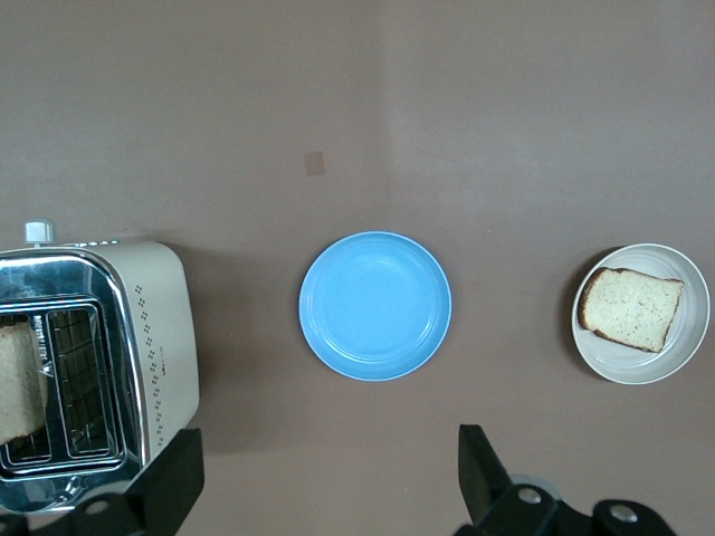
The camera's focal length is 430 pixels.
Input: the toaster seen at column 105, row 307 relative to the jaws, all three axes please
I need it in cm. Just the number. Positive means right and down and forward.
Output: [-22.1, -1.1, 22.5]
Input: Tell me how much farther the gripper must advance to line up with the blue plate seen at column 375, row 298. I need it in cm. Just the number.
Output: 41.6
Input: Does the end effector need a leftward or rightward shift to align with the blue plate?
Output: right
